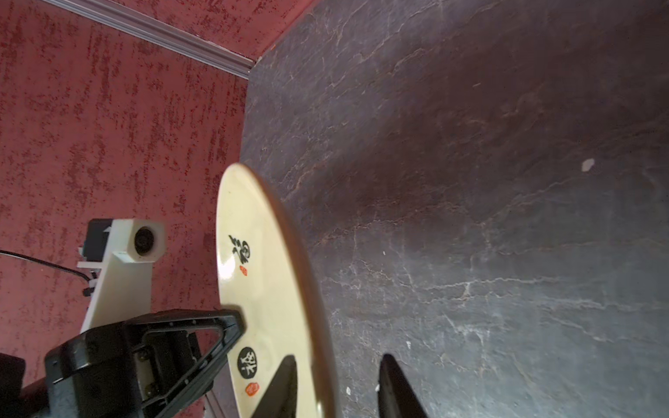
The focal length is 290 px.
Which one is closer up, the spot at [557, 332] or the spot at [306, 35]?
(A) the spot at [557, 332]
(B) the spot at [306, 35]
Answer: (A)
Pick the farther one: the spot at [56, 395] or the spot at [390, 369].
(A) the spot at [390, 369]
(B) the spot at [56, 395]
Answer: (B)
How far apart, point to point, are the spot at [390, 369] and the spot at [56, 395]?
(A) 20.5 centimeters
(B) 4.4 centimeters
(C) 44.4 centimeters
(D) 9.5 centimeters
Answer: (A)
